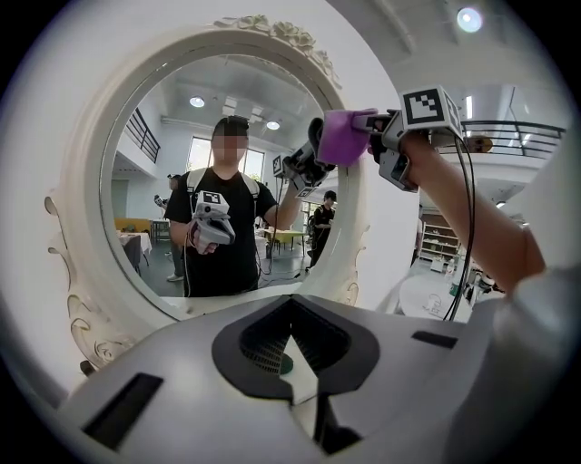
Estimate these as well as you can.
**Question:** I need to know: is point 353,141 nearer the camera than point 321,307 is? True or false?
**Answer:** False.

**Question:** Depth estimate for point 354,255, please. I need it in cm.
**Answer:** 33.0 centimetres.

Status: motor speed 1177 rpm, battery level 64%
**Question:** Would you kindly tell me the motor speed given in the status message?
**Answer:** 1177 rpm

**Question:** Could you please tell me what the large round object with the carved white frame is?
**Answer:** A mirror

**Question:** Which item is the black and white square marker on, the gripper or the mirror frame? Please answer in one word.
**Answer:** Gripper

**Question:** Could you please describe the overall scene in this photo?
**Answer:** A person in a black T-shirt stands in front of a round mirror with an ornate white frame, holding a gripper device in each hand. One device holds something purple against the mirror, and the reflection shows a bright room with tables and other people. The jaws of a grey gripper fill the bottom of the view.

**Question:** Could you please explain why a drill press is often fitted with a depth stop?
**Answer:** A depth stop lets the operator drill holes to the same set depth each time.

